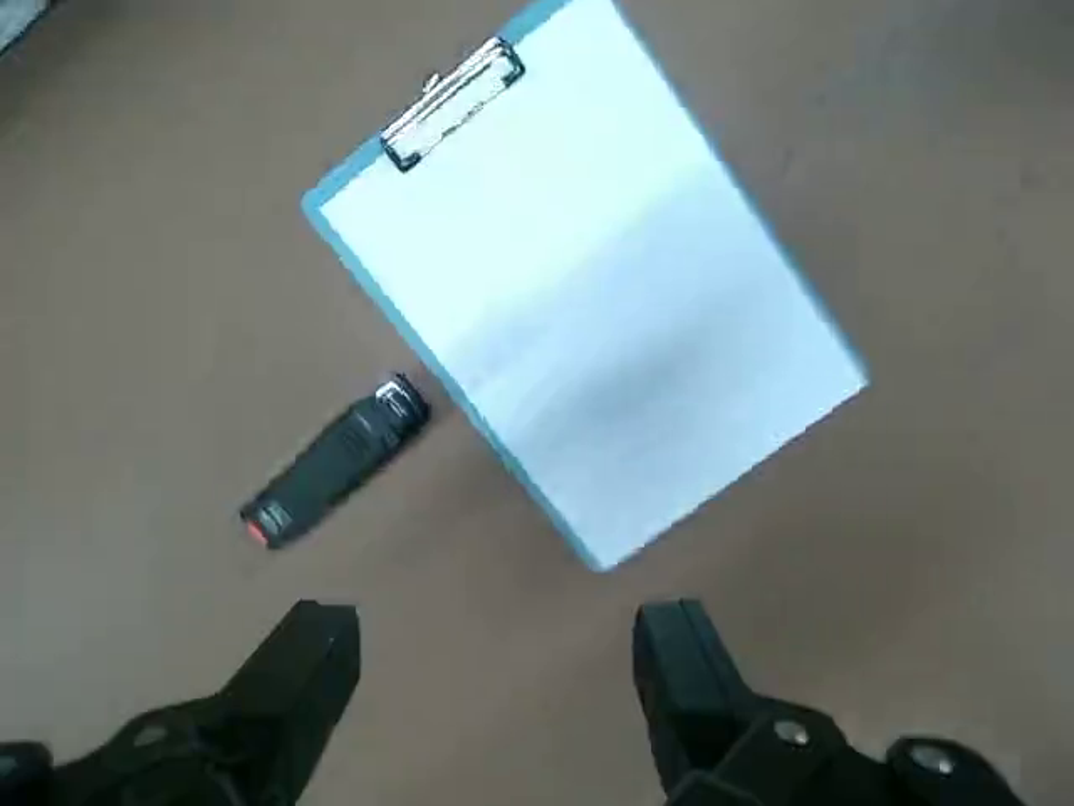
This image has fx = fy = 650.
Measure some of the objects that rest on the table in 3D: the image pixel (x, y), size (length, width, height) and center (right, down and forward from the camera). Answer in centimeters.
1. black flashlight: [366, 435]; [12.0, 3.5, 8.0]; [-12.0, 3.7, 38.7] cm

